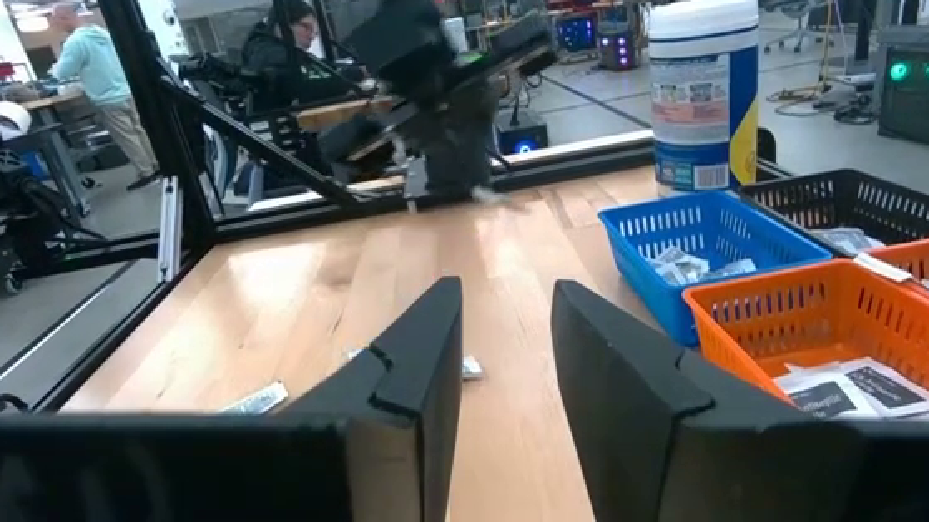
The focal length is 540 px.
Measured left/right from the fingertips, the orange bin at (x=811, y=315) sits 22.9 cm to the right.
The orange bin at (x=811, y=315) sits 36.3 cm from the camera.
